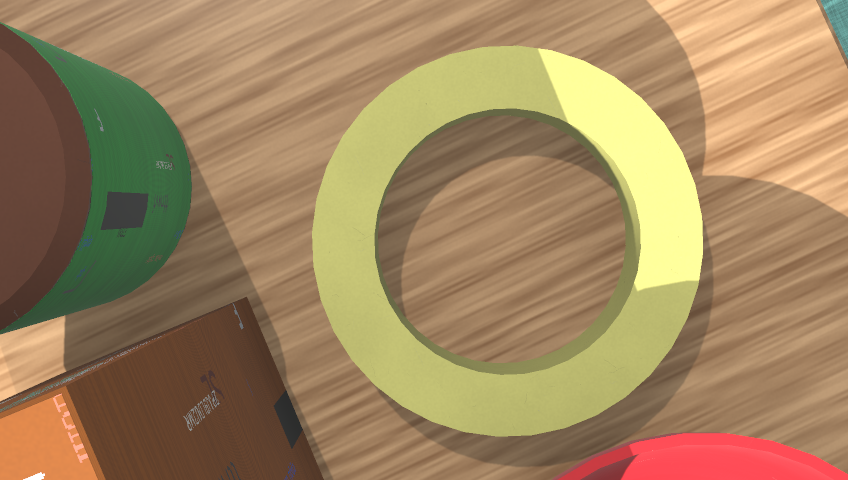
### Guess how far the point at column 12, row 80 is from the lens. (Unit: inches)
9.1 inches.

### Where along the depth axis is the point at column 2, row 111, counting from the camera, in inches?
Around 9.1 inches.

### Under 18 inches from the camera, the point at column 281, row 430? (Y/N)
Y

### How far do you reckon the point at column 70, row 214 is from the point at column 705, row 157, in inches?
About 7.6 inches apart.

### What is the distance between the camera and the point at column 705, row 157, in inches?
Estimated at 13.4 inches.

### Tell me the distance between the camera and the point at column 100, row 61. (Unit: inches)
13.4 inches or so.

### Find the distance between the point at column 9, row 270 and the camera. (Unit: inches)
Somewhere near 9.1 inches.

### If you stretched a string from the point at column 2, row 111 straight to the point at column 12, row 80, how long would it be, in inches?
Looks like 0.3 inches.

